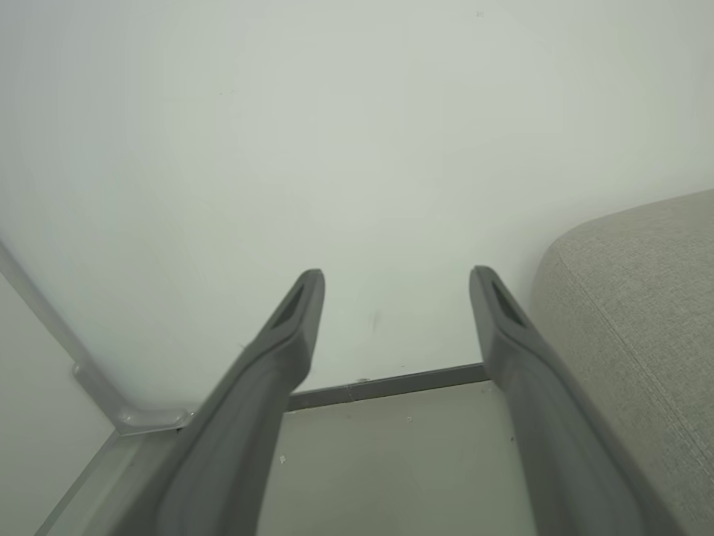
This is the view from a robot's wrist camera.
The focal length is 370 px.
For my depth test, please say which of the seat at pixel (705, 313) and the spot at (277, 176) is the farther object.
It would be the spot at (277, 176).

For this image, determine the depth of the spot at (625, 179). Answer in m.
Maybe 0.471 meters.

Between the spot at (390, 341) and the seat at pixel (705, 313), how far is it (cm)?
Best guess: 47.4 centimeters.

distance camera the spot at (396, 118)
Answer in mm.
About 474 millimeters.

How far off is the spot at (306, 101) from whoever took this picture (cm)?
I'd say 47.9 centimeters.

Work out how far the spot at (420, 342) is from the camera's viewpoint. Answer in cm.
Estimated at 66.7 centimeters.

